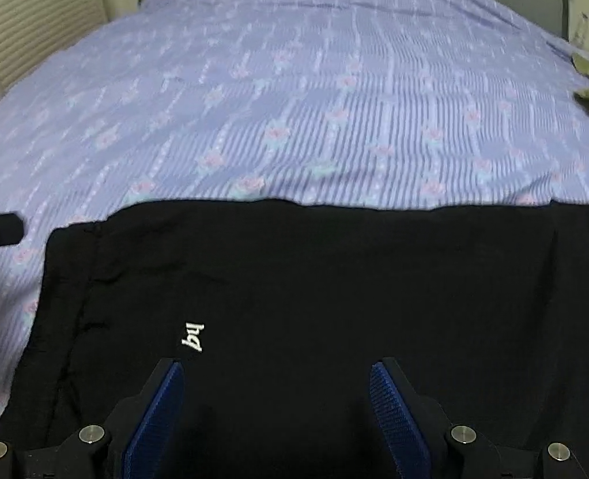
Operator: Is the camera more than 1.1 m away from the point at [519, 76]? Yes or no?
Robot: no
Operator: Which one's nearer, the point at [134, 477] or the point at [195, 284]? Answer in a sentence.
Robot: When the point at [134, 477] and the point at [195, 284] are compared by distance to the camera, the closer is the point at [134, 477].
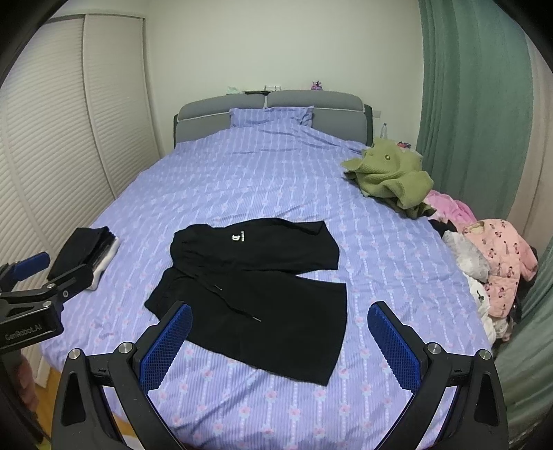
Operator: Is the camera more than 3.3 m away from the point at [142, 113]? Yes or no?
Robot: no
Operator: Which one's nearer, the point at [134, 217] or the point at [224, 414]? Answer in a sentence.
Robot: When the point at [134, 217] and the point at [224, 414] are compared by distance to the camera, the closer is the point at [224, 414].
